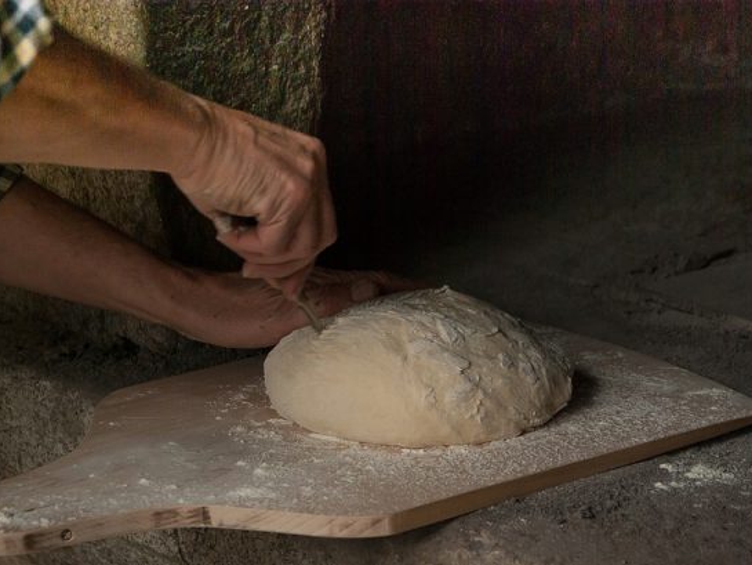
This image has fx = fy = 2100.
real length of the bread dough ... 23 centimetres
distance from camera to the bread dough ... 157 centimetres
